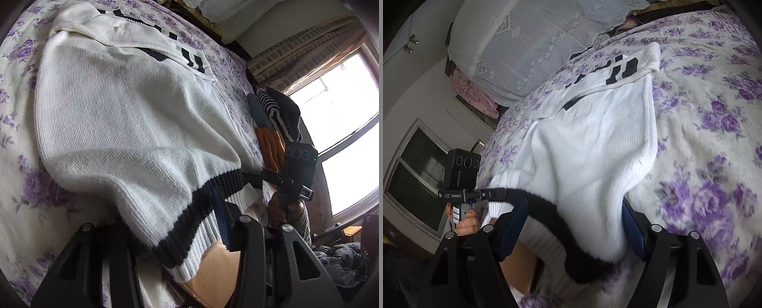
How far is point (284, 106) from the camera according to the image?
0.431m

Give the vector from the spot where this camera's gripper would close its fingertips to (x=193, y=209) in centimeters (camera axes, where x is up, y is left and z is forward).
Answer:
(-0.7, -0.4, -2.3)

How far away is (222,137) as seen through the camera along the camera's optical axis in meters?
0.196

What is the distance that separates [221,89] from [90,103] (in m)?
0.341

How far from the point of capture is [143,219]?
0.071 m

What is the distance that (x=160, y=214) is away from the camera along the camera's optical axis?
0.083 m

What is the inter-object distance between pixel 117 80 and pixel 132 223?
13.0cm

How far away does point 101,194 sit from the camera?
0.071 meters

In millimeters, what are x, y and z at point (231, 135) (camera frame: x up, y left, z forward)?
(28, -63, 203)

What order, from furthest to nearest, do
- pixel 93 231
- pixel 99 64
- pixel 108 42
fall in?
pixel 108 42, pixel 99 64, pixel 93 231

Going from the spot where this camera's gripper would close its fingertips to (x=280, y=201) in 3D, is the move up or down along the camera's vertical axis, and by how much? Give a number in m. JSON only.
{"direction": "down", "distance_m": 0.055}

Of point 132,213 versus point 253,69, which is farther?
point 253,69

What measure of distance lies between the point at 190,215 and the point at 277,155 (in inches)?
15.00

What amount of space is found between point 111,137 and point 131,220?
69mm

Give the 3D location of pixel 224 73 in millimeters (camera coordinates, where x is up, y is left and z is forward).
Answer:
(358, -162, 550)

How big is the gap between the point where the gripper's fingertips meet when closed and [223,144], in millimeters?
82

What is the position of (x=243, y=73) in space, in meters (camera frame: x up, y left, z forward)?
(0.473, -0.321, 0.696)

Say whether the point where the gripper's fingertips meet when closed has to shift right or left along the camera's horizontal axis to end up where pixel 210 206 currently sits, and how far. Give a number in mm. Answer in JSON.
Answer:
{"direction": "right", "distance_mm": 21}

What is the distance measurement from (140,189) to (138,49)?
0.212 meters

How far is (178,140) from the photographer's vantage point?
150 mm

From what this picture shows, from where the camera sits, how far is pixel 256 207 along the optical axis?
224 mm

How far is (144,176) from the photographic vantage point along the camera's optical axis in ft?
0.288

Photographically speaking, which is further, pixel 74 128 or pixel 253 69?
pixel 253 69

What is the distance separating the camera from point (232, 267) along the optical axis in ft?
0.381

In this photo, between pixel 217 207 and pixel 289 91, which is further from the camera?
pixel 289 91

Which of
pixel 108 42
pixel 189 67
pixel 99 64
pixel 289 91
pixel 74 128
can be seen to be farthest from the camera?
pixel 289 91

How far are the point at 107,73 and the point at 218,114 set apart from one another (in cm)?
14.6
